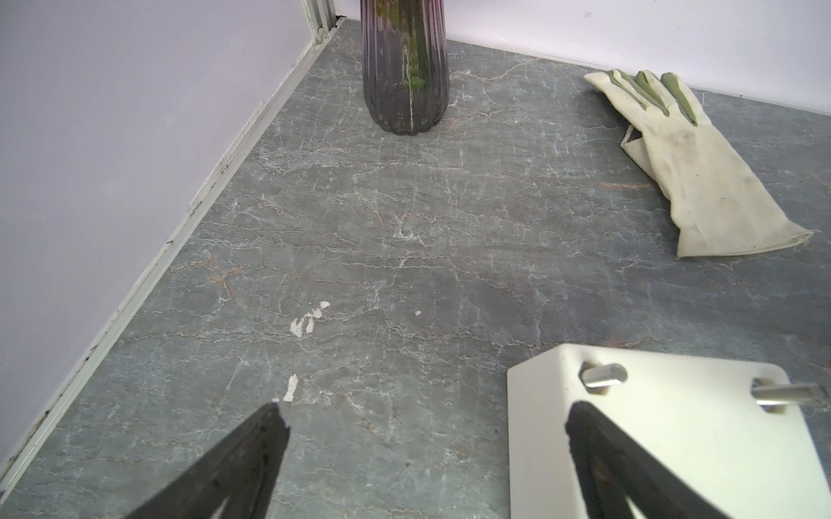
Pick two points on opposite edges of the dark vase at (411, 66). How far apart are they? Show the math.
Real span ≈ 9.2 cm
Endpoints: (362, 67), (447, 66)
Span in pixels = √((447 - 362)² + (67 - 66)²) = 85 px
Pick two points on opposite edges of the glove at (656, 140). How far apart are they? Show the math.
Real span ≈ 24.9 cm
Endpoints: (598, 72), (752, 253)
Span in pixels = √((752 - 598)² + (253 - 72)²) = 238 px
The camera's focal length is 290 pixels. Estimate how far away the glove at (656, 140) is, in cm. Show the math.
Depth = focal length × real span / span in pixels = 290 × 24.9 / 238 = 30.3 cm
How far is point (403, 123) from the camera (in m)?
0.344
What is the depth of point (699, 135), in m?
0.340
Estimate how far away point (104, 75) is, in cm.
25.2
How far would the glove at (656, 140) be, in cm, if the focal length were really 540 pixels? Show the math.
Depth = focal length × real span / span in pixels = 540 × 24.9 / 238 = 56.5 cm
